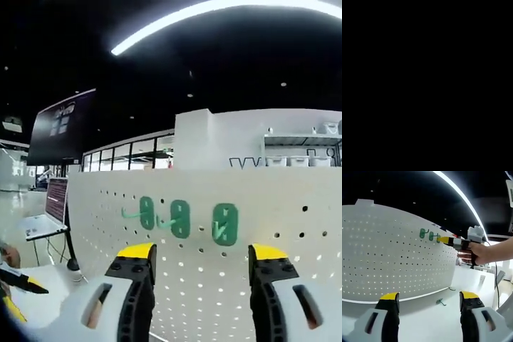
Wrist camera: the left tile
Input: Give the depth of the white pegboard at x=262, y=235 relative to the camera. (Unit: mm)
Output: Around 112 millimeters.
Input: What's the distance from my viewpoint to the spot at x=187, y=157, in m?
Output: Around 2.797 meters.
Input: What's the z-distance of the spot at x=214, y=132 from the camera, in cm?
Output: Around 272.1 centimeters.
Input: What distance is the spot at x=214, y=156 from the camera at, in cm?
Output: Around 267.1 centimeters.
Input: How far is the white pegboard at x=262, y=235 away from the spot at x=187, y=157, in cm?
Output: Around 271.4 centimeters.
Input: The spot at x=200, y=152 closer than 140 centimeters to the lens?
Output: No.
